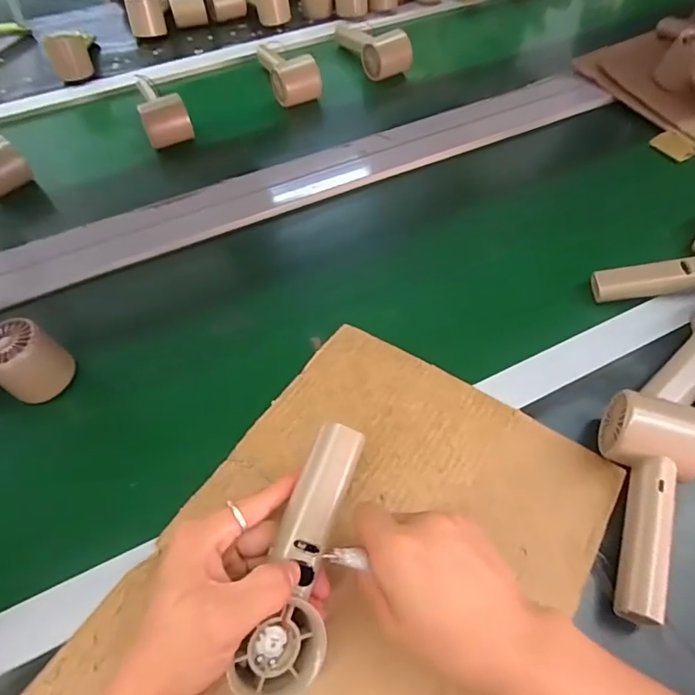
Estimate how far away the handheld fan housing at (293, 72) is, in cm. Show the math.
Opposite edges: (262, 66), (318, 66)
Real span ~ 8.4 cm
Apparent span = 318 - 262 = 56 px
Focal length ~ 480 px
Distance from the camera = focal length * real span / apparent span = 480 * 8.4 / 56 = 72.0 cm
